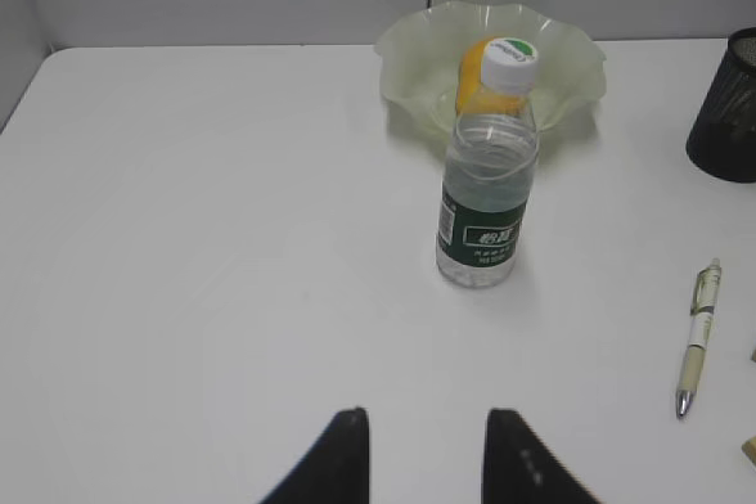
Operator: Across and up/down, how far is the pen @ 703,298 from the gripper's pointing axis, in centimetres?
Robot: 19.7 centimetres right, 9.1 centimetres down
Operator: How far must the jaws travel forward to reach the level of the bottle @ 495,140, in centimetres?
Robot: 27.3 centimetres
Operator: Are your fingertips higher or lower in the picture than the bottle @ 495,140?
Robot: Lower
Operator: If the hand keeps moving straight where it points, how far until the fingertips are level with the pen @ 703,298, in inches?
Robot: 12.2 inches
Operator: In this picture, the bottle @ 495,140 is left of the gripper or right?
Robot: Right
